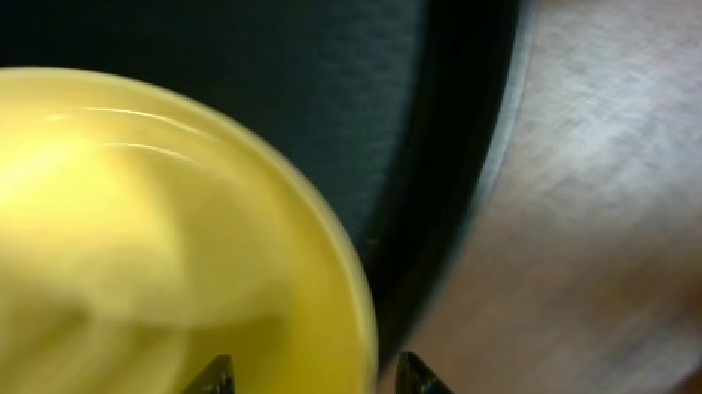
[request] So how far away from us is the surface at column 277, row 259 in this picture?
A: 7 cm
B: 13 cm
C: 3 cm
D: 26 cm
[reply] B: 13 cm
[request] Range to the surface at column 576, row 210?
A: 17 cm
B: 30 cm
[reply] A: 17 cm
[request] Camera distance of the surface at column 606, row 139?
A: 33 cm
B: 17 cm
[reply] B: 17 cm
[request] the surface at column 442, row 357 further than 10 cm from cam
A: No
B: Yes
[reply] B: Yes
